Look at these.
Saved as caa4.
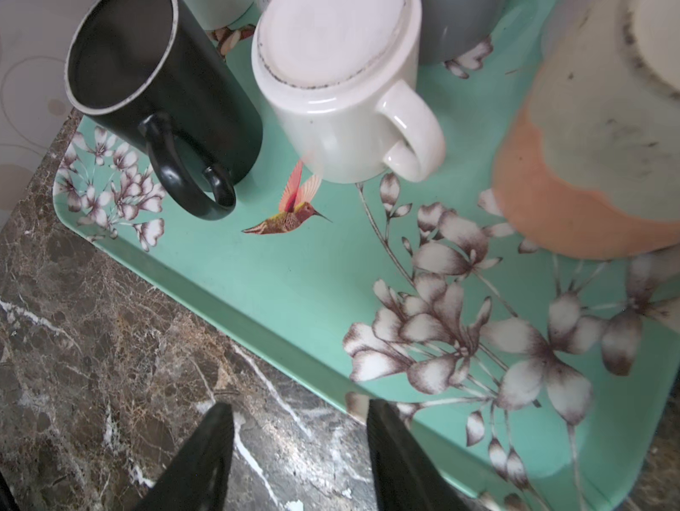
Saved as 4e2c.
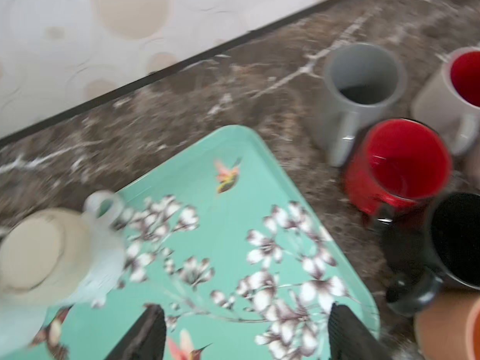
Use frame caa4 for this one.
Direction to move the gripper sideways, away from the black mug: right.
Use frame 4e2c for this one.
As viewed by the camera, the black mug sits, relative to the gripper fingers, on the right.
